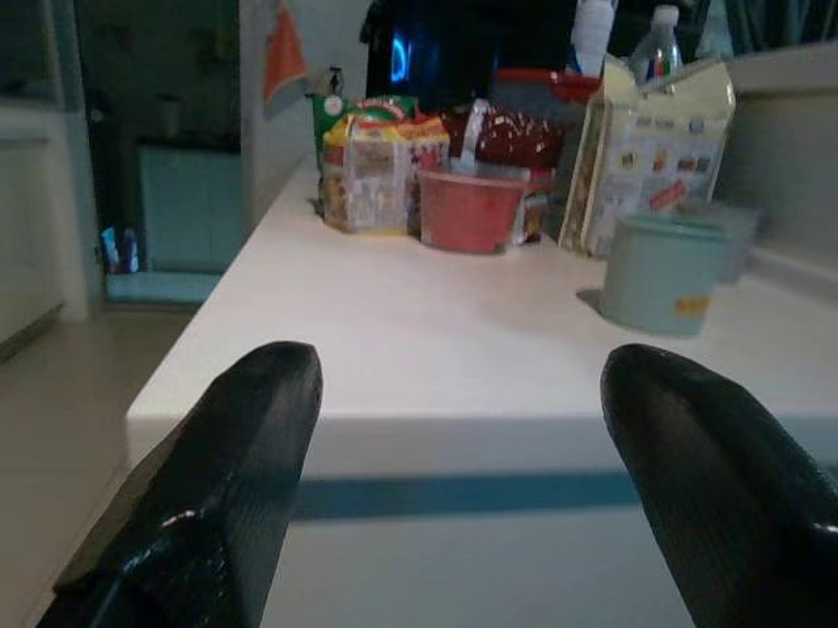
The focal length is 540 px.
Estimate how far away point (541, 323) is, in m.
0.394
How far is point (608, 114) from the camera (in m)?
0.593
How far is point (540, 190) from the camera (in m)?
0.667
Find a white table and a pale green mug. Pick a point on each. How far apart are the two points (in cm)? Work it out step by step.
White table: at (432, 353), depth ≈ 32.0 cm
Pale green mug: at (663, 274), depth ≈ 37.8 cm
Gap in the image plane ≈ 17.3 cm
Depth gap = 37.8 − 32.0 = 5.8 cm
Straight-line distance = √(gap in the image plane² + depth gap²) = √(17.3² + 5.8²) = 18.2 cm
